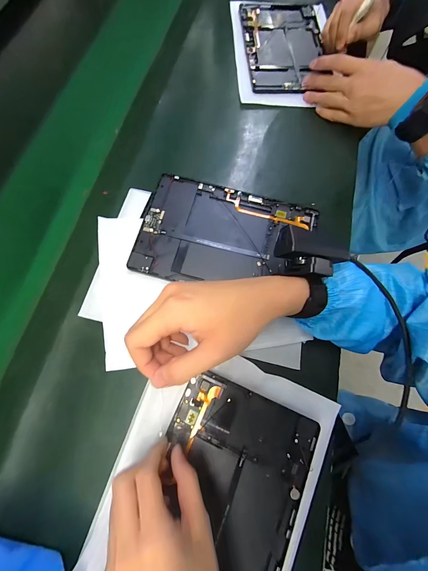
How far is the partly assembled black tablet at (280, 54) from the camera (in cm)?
47.5
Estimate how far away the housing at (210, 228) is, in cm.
34.0
